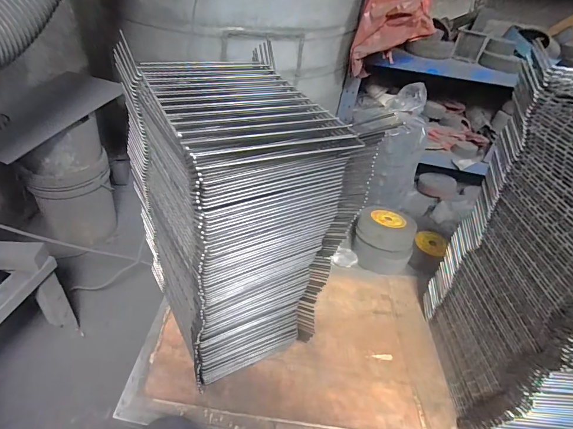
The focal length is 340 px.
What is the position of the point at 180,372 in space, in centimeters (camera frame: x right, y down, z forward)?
(-19.3, 28.6, 60.7)

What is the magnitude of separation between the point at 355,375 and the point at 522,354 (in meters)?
0.271

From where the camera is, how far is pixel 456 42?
5.448 feet

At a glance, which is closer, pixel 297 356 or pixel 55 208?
pixel 297 356

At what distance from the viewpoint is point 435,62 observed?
1.675 m

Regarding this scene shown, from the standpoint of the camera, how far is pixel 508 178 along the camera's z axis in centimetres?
56.3

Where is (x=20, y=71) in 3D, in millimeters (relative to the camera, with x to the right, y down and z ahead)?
(-1231, -661, 1487)

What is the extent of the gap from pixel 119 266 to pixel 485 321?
1.239 m

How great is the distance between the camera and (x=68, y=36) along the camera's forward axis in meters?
1.656

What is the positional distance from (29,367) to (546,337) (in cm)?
123.7

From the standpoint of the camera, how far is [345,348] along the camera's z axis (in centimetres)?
70.4

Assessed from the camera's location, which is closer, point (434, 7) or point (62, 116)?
point (62, 116)

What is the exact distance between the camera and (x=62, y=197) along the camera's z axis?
1.212 metres

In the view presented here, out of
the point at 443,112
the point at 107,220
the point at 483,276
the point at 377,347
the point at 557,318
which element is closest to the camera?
the point at 557,318

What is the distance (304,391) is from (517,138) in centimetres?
53.7

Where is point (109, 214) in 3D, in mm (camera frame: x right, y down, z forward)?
(-773, 1, 1434)

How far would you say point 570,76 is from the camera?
1.454ft

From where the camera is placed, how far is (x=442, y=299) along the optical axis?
723 mm

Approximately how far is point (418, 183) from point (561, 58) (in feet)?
2.562

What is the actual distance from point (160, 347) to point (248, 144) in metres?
0.469

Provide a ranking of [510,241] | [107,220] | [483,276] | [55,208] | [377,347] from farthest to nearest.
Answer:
1. [107,220]
2. [55,208]
3. [377,347]
4. [483,276]
5. [510,241]

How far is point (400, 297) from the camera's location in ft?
2.727

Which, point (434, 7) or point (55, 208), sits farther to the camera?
point (434, 7)
